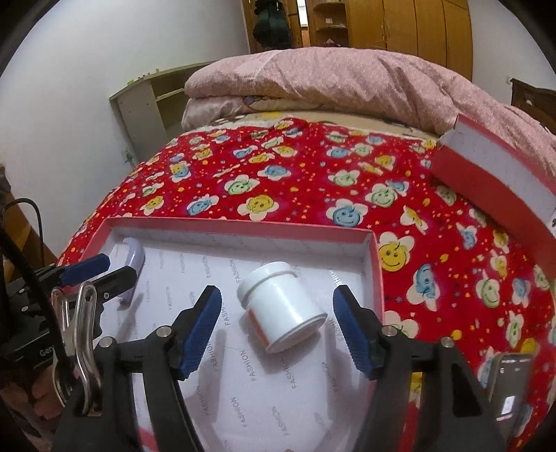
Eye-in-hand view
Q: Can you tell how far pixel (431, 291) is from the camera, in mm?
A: It's about 128 millimetres away.
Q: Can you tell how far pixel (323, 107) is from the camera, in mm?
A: It's about 516 millimetres away.
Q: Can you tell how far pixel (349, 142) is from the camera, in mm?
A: It's about 329 millimetres away.
